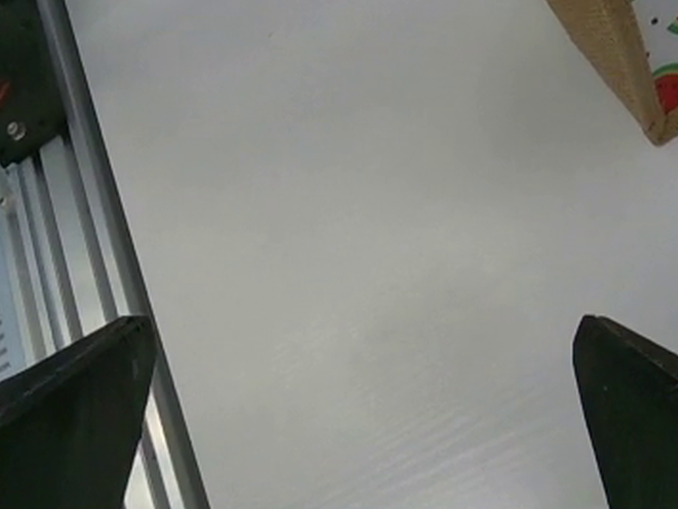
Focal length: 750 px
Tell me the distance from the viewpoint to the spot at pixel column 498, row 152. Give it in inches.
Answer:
16 inches
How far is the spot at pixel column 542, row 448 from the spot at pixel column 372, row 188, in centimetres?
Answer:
17 centimetres
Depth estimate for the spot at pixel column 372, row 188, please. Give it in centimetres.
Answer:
43 centimetres
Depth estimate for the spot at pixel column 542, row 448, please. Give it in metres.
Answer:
0.35 metres
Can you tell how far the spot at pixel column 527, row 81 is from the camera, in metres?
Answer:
0.40 metres
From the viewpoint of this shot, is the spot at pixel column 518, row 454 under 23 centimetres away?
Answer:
No
